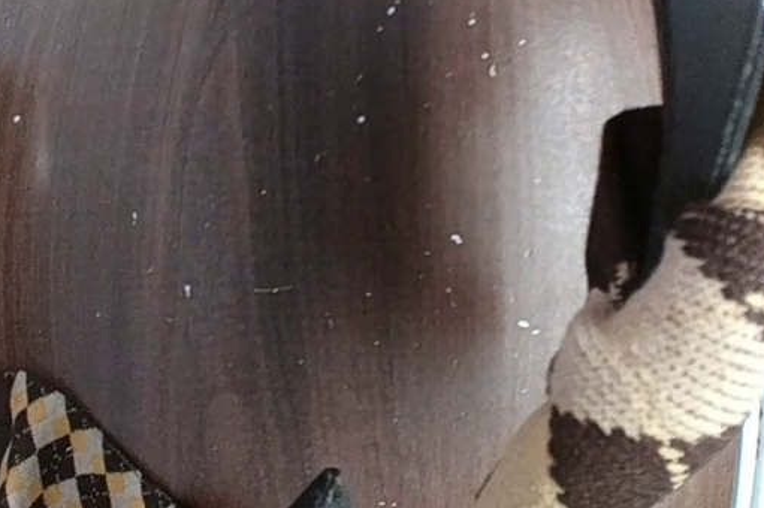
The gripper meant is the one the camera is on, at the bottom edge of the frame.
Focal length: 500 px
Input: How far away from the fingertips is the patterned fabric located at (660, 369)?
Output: approximately 55 millimeters
